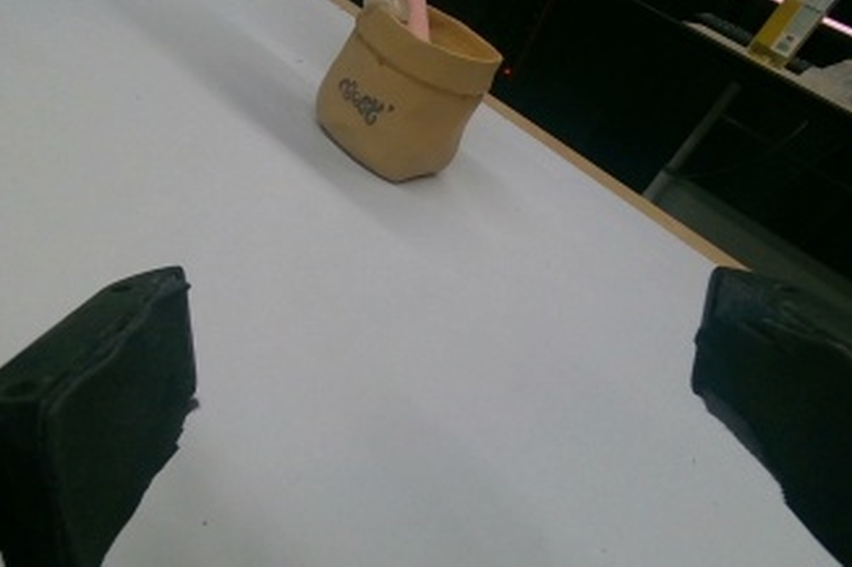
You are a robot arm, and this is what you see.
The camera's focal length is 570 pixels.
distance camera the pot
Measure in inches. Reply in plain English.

Looks like 11.1 inches.

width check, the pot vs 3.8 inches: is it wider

No

